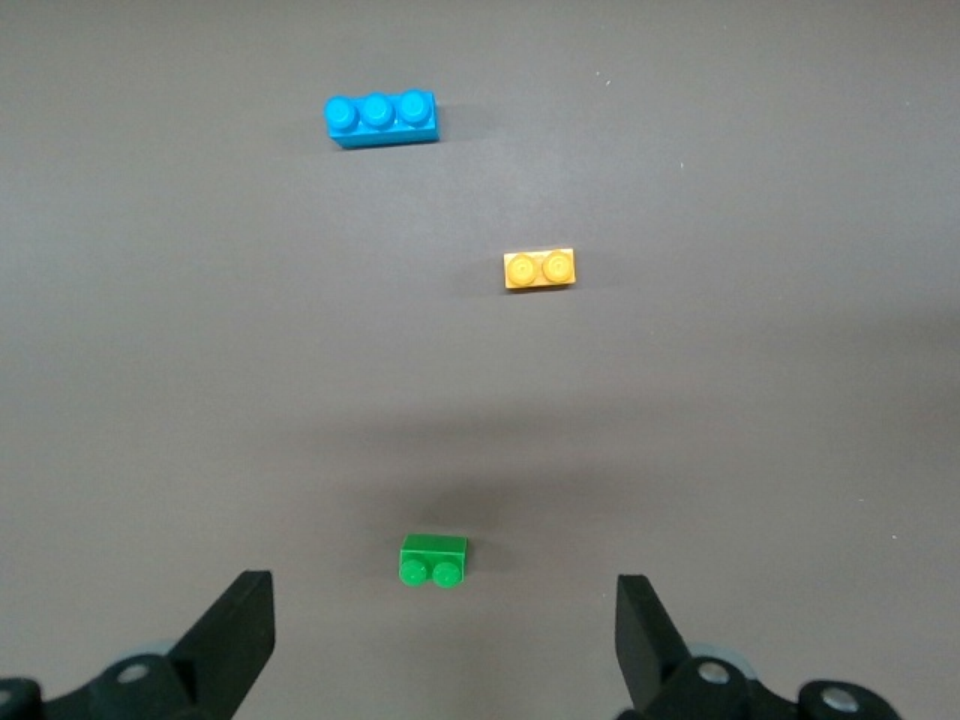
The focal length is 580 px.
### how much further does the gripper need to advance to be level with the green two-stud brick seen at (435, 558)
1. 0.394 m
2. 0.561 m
1.

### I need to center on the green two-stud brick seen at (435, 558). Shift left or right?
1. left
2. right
1.

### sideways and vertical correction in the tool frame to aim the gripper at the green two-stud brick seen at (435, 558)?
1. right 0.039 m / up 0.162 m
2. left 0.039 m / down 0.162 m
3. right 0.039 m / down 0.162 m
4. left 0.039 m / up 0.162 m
2.

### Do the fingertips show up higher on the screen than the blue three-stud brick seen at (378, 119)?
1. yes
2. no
2.

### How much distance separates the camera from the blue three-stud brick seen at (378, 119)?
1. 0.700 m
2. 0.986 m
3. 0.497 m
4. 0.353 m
3.

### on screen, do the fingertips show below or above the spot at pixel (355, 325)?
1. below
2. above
1.

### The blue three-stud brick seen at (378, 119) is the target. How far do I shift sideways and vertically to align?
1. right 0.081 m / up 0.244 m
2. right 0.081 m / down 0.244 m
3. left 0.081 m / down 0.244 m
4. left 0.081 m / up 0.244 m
4.

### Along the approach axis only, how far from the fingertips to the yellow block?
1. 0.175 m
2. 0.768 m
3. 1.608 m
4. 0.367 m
4.

